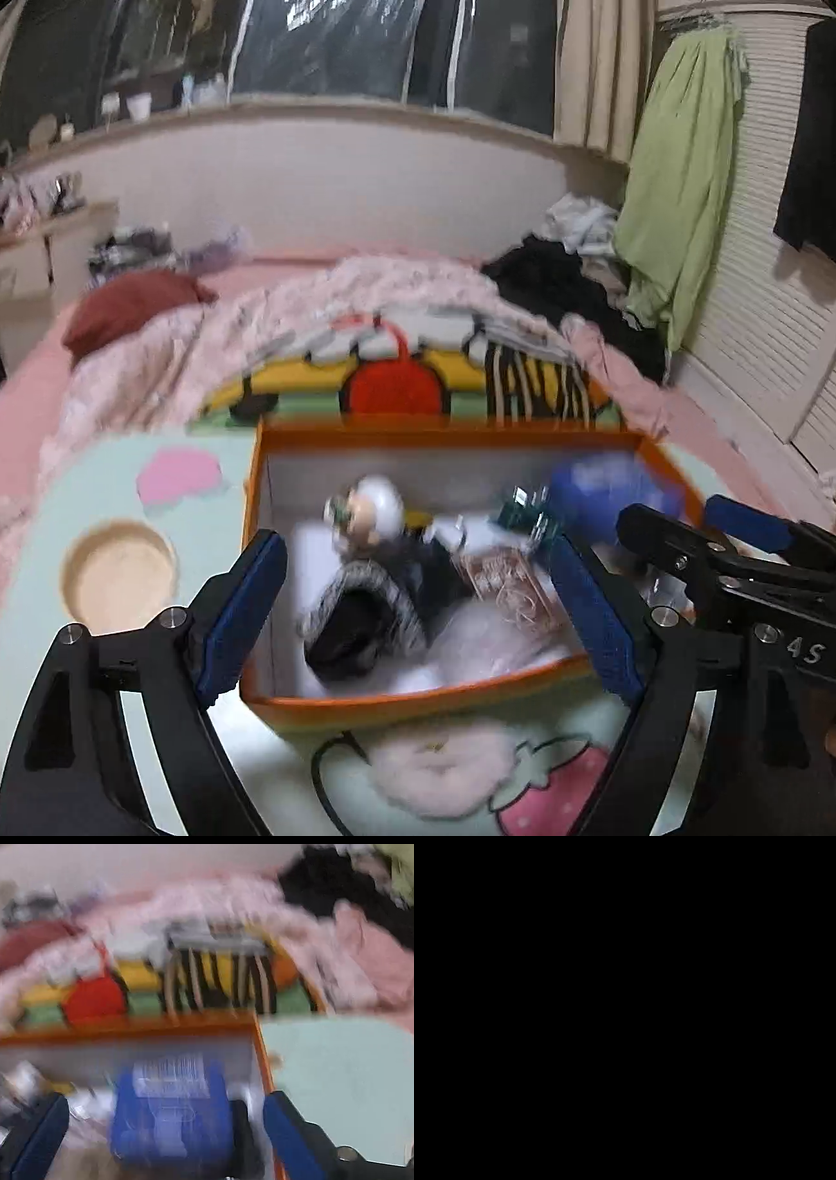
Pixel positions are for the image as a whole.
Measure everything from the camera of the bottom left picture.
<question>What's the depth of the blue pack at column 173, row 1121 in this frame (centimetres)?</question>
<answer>Depth: 14.0 cm.</answer>
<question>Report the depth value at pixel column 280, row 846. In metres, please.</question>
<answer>Its depth is about 1.092 m.</answer>
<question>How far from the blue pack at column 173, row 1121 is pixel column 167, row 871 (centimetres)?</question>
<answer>Roughly 125.4 cm.</answer>
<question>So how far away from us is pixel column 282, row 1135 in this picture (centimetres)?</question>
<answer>It's 9.5 cm away.</answer>
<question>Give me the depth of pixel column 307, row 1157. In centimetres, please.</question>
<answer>It's about 7.6 cm away.</answer>
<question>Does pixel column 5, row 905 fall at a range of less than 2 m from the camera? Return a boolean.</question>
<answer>true</answer>
